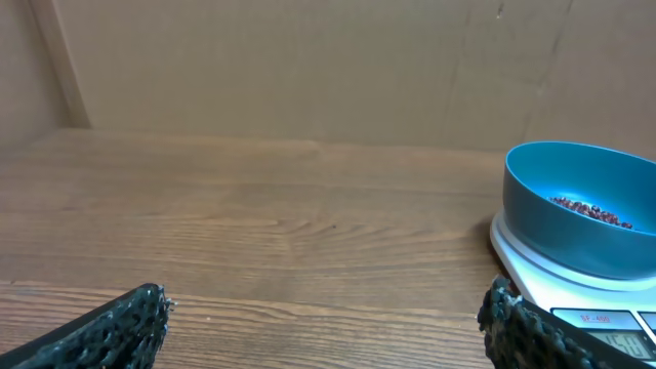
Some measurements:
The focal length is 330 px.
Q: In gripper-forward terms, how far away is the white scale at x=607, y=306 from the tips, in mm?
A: About 134 millimetres, forward only.
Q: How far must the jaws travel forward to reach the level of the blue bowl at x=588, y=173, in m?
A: Approx. 0.270 metres.
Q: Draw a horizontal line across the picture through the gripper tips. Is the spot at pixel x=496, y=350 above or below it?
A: In the picture, the spot at pixel x=496, y=350 is below the gripper tips.
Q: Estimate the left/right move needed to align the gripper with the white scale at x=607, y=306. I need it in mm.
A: I'd say 234 millimetres to the right.
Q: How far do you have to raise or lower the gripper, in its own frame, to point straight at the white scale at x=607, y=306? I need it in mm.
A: Shift 142 millimetres down.
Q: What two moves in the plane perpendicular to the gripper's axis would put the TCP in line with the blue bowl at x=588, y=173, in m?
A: The gripper should go 0.293 metres to the right and 0.080 metres down.
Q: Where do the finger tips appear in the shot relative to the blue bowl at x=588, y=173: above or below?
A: The finger tips appear below the blue bowl at x=588, y=173 in the shot.
